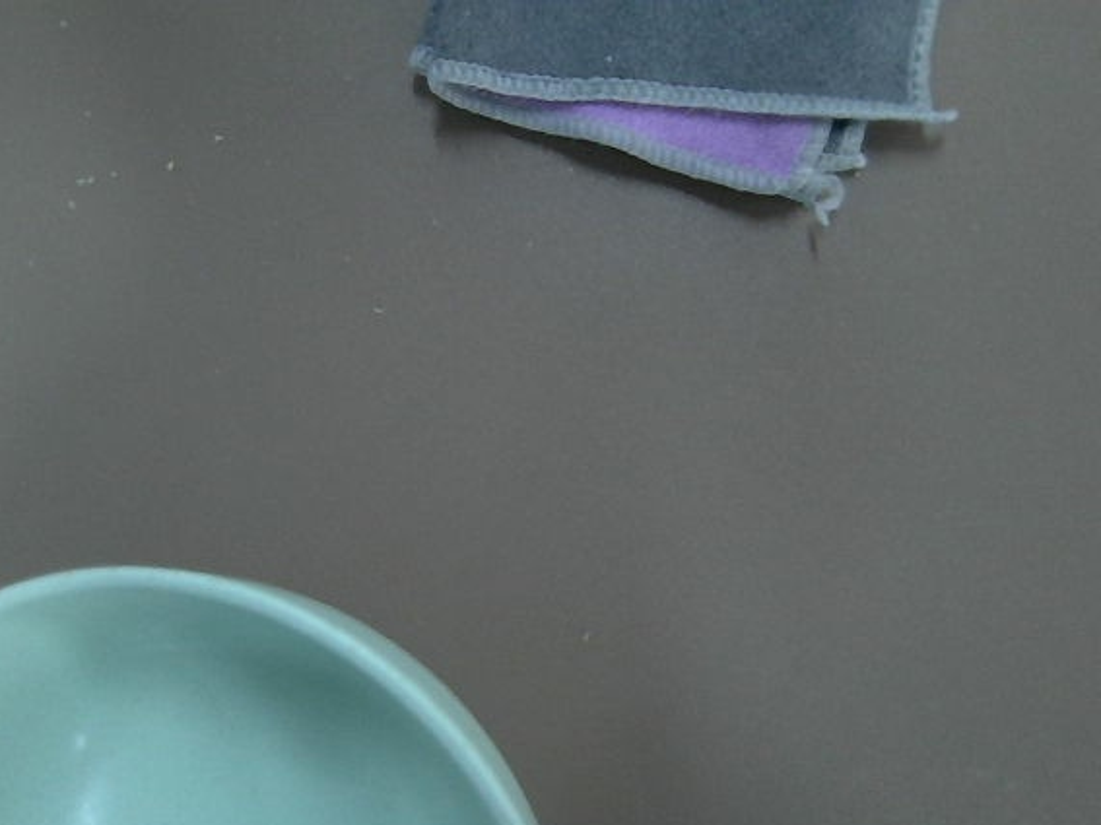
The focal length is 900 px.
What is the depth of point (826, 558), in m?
0.236
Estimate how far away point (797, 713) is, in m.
0.237
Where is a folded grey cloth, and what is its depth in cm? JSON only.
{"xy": [676, 78], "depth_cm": 23.6}
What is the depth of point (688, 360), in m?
0.243
